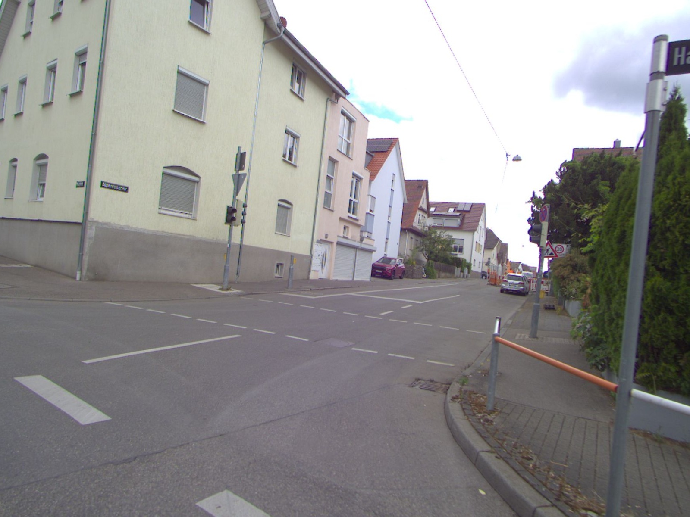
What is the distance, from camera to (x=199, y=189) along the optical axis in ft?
48.7

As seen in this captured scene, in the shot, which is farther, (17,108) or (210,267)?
(17,108)

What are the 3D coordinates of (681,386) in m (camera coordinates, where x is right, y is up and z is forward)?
(3.32, -1.21, 4.13)

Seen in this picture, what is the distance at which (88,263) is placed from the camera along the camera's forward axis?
12.1 metres

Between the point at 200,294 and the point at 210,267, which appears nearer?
the point at 200,294

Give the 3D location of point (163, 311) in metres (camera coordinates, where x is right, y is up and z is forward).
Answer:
(-4.12, -1.16, 9.69)

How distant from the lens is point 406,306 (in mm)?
14727

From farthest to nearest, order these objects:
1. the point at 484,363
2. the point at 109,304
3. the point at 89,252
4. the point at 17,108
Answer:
the point at 17,108, the point at 89,252, the point at 109,304, the point at 484,363

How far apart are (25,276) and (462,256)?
6082 centimetres

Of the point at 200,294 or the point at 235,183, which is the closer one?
the point at 200,294

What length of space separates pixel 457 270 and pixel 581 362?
164ft

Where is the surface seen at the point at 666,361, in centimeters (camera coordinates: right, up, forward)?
(325, -100, 423)

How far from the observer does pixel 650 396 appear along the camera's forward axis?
4.23 meters

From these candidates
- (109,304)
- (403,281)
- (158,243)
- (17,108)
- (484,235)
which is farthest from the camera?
(484,235)

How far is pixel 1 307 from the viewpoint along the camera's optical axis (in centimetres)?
827

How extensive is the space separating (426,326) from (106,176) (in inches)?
392

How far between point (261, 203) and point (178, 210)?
3781 mm

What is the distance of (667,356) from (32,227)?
17.5m

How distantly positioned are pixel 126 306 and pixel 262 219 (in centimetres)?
833

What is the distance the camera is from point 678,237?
163 inches

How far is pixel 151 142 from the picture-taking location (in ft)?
43.8

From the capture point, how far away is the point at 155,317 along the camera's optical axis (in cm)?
883

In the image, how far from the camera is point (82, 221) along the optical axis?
12.4 metres
